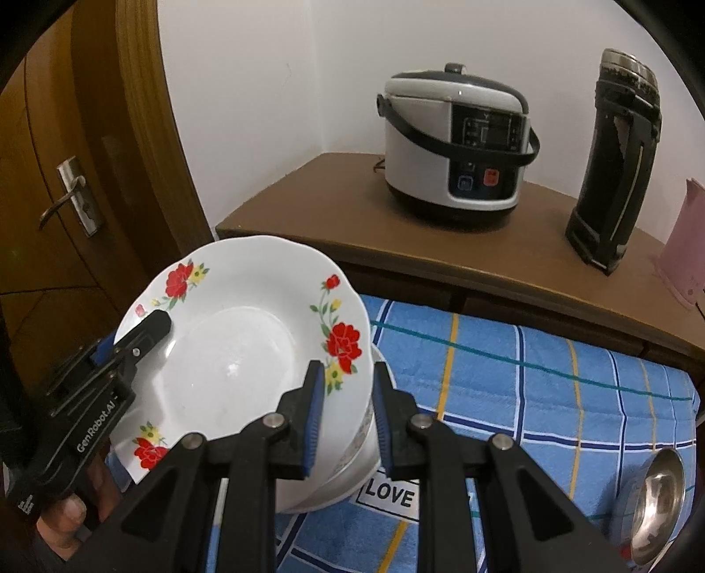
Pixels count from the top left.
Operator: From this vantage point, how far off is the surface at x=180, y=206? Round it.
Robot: It's about 12 inches away.
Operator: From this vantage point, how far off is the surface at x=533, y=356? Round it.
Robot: It's about 9 inches away.
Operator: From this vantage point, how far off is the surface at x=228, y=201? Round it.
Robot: It's about 16 inches away.
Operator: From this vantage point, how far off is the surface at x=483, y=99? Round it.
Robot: It's about 8 inches away.
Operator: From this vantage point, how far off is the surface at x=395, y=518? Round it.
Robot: It's about 6 inches away.
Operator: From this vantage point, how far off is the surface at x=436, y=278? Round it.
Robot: It's about 12 inches away.
